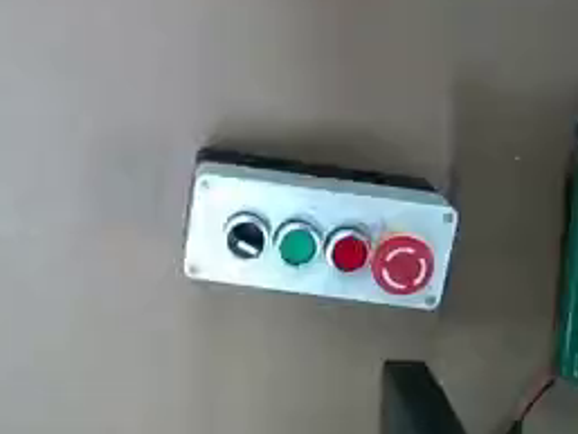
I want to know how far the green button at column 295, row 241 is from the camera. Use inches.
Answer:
Around 21.8 in.
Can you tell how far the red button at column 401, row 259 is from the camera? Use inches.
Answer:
Around 21.6 in.
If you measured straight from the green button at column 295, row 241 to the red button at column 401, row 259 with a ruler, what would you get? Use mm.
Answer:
Around 67 mm.
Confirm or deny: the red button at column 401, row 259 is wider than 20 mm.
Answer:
Yes.
